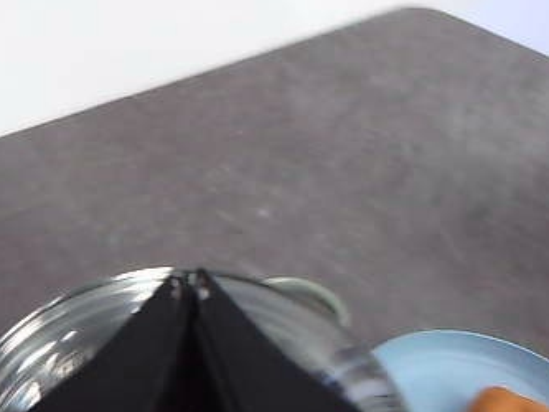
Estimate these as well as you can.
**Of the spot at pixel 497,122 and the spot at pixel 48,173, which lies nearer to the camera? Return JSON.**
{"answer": "spot at pixel 48,173"}

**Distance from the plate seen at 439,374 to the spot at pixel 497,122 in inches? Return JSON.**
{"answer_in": 17.1}

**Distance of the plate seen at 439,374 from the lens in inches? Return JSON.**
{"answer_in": 24.3}

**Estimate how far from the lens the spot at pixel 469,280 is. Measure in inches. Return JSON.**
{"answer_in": 28.2}

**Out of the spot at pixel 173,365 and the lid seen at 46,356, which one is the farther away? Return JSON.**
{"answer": "lid seen at 46,356"}

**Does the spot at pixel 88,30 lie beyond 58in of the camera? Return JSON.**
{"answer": false}

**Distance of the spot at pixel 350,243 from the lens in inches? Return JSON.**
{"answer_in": 29.3}

